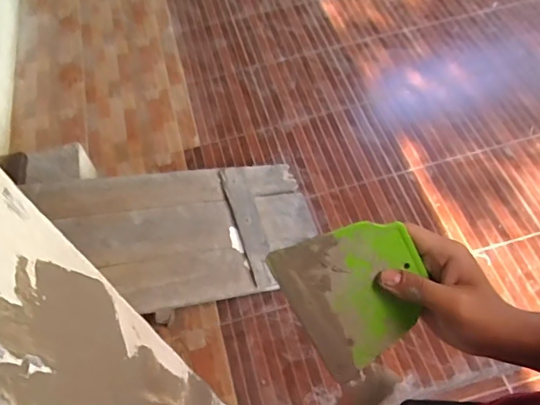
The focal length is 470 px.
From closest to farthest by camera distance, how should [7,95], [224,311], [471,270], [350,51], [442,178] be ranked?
[471,270], [224,311], [442,178], [7,95], [350,51]

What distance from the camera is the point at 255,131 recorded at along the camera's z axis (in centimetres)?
204.1

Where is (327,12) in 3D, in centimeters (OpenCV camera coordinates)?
(29.6, -98.0, 244.1)

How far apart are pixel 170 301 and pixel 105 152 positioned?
874mm

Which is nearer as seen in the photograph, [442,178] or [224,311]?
[224,311]

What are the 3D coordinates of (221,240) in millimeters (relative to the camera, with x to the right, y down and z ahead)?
(-165, 129, 1616)

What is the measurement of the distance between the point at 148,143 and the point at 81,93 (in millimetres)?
437

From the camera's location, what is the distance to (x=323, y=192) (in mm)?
1855

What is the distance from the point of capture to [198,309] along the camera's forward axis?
1563mm

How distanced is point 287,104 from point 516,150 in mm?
974

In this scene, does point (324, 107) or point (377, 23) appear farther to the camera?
point (377, 23)

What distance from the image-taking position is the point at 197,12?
8.001ft

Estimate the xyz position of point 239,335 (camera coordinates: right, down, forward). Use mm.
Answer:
(-101, 436, 1544)

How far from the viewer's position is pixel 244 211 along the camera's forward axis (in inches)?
67.51

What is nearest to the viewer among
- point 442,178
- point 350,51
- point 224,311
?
point 224,311

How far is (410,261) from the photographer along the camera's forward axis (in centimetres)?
37.2

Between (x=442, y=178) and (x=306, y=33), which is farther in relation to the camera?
(x=306, y=33)

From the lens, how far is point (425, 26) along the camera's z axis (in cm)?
244.8

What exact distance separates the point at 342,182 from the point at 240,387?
85.1 centimetres

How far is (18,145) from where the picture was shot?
2.063m

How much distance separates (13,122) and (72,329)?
216.9 cm

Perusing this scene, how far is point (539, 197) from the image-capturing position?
180.0 centimetres

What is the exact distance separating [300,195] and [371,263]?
1.398 metres
